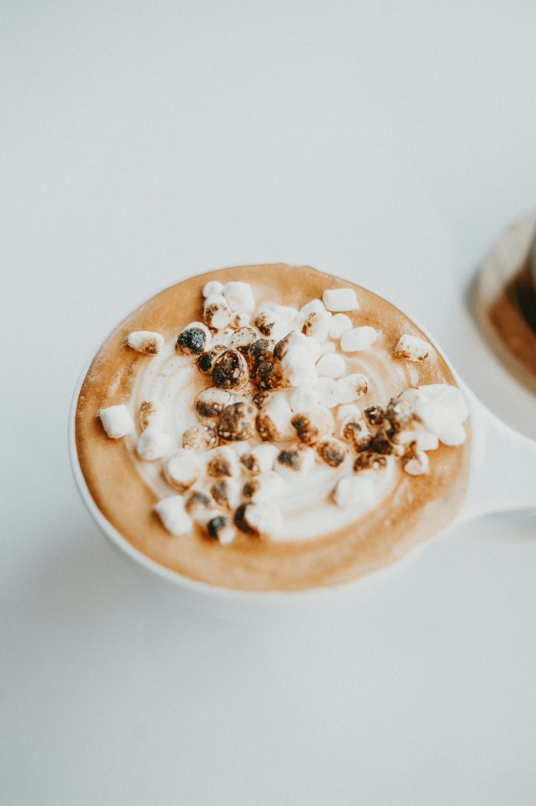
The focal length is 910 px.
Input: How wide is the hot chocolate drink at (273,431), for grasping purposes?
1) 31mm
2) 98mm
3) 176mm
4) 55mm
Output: 2)
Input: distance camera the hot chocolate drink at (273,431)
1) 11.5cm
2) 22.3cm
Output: 2)
